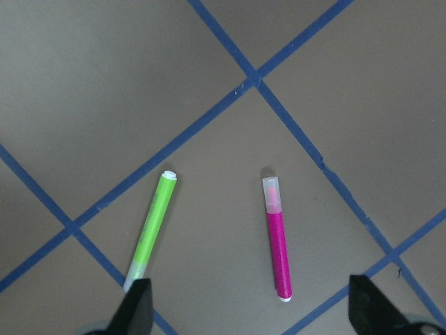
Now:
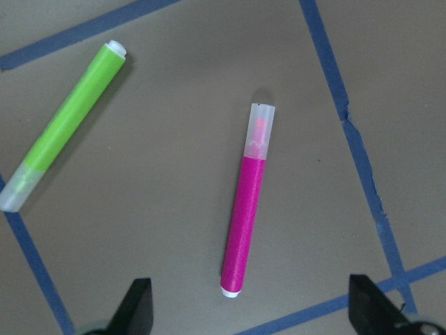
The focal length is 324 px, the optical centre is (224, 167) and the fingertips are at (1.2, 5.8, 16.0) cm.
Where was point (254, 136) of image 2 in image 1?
[270, 200]
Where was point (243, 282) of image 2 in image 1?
[292, 290]
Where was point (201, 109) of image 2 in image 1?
[231, 192]
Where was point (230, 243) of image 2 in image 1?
[276, 268]
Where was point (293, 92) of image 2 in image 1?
[285, 163]
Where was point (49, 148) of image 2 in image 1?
[148, 247]
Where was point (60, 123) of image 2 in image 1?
[150, 230]
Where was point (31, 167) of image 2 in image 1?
[140, 262]
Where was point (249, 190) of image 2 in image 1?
[277, 233]
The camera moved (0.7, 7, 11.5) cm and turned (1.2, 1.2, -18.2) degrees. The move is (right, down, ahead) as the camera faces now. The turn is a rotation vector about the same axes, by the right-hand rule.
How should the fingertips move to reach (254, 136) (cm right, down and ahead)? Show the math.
In image 1: (270, 200)
Lens distortion: small
With the camera's turn undone = (270, 200) rotated by (-1.2, -1.2, 18.2) degrees = (250, 218)
Parallax in y = 218 - 136 = 82 px
Pixels from centre = 218 - 167 = 51 px
Depth = (focal length * move down - pixels from centre * move ahead) / parallax = (324 * 7 - 51 * 11.5) / 82 = (2268 - 586.5) / 82 = 1681.5 / 82 = 20.5 cm
Right of the camera = (x - centre x) * depth / focal length = (254 - 224) * 20.5 / 324 = 1.9 cm
Down from the camera = (y - centre y) * depth / focal length = (136 - 167) * 20.5 / 324 = -2.0 cm
From the fingertips = (right, down, depth) - fingertips = (1.9, -2.0, 20.5) - (1.2, 5.8, 16.0) = (0.7, -7.8, 4.5) cm
Would closing now pinch that exact spot? no
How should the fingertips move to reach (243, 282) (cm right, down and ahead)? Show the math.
In image 1: (292, 290)
Lens distortion: small, but the shift is too small to rely on once the turn is undone
Depth by eye ~ 23.2 cm
Right of the camera = (x - centre x) * depth / focal length = (243 - 224) * 23.2 / 324 = 1.4 cm
Down from the camera = (y - centre y) * depth / focal length = (282 - 167) * 23.2 / 324 = 8.2 cm
From the fingertips = (right, down, depth) - fingertips = (1.4, 8.2, 23.2) - (1.2, 5.8, 16.0) = (0.2, 2.4, 7.2) cm
Would closing now pinch that exact spot? no
